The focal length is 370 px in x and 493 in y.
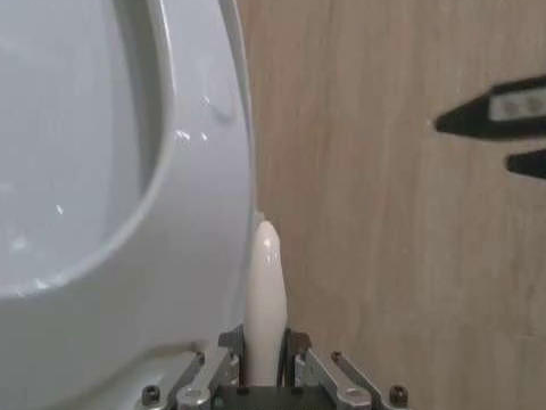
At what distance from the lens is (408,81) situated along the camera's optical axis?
2.172 ft

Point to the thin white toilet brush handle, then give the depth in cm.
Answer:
[265, 303], 16.7 cm

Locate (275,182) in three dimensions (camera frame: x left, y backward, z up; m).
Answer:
(-0.002, -0.779, 0.034)

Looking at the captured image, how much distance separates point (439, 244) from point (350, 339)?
0.186m

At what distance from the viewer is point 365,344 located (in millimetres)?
633

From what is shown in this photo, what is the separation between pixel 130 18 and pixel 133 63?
1.11 inches

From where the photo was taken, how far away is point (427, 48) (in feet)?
2.150

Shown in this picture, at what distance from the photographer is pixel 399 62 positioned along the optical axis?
0.676 m

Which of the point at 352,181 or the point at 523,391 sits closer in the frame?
the point at 523,391

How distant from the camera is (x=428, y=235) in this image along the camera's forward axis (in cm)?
61.1

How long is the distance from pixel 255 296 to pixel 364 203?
21.00 inches

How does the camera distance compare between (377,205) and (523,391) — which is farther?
(377,205)

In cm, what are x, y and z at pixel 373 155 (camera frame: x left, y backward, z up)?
(-17.5, -67.7, 6.5)

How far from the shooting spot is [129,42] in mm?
306

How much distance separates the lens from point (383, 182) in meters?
0.660

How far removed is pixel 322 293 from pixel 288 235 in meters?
0.109

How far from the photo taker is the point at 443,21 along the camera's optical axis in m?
0.649
